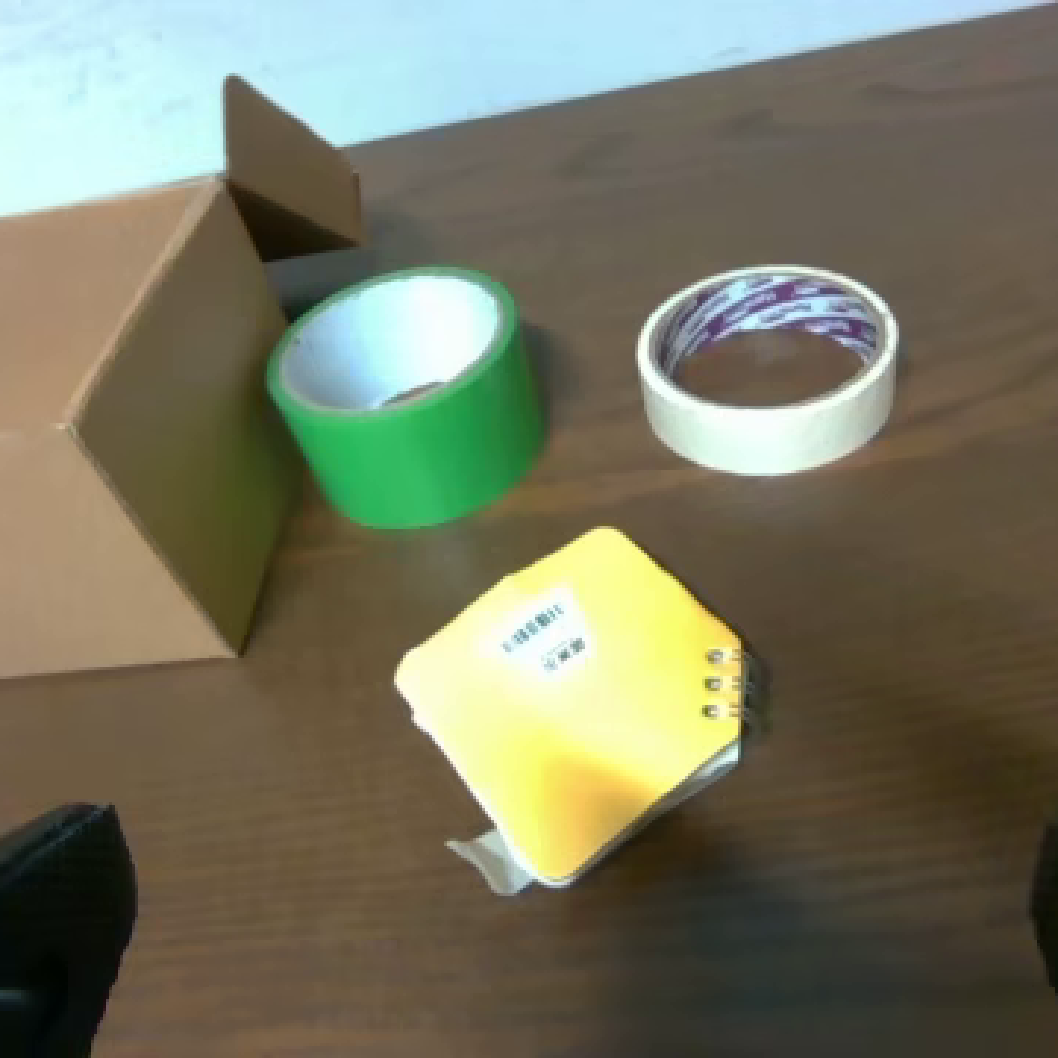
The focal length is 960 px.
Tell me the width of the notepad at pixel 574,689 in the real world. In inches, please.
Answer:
3.1
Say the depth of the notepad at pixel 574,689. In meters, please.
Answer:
0.251
